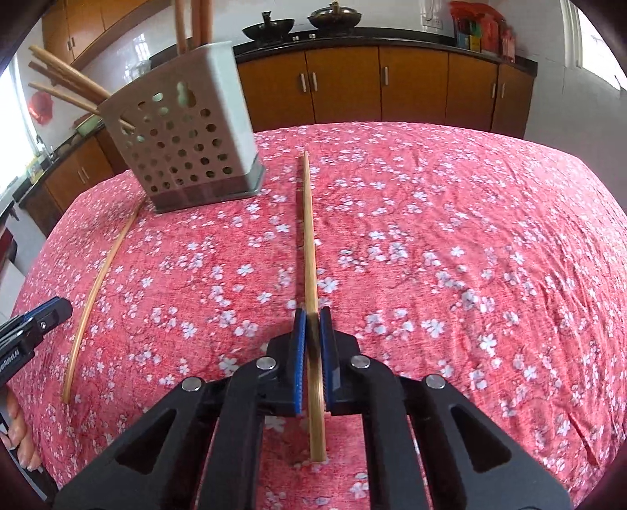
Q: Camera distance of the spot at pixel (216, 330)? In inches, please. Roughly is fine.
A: Roughly 5 inches
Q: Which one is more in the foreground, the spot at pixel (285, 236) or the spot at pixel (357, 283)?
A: The spot at pixel (357, 283)
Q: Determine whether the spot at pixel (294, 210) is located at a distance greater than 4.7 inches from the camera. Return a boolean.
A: True
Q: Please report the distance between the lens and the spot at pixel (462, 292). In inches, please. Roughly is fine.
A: Roughly 5 inches
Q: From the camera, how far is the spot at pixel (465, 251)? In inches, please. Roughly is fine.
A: Roughly 6 inches
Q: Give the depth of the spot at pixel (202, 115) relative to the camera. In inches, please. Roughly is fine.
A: Roughly 6 inches
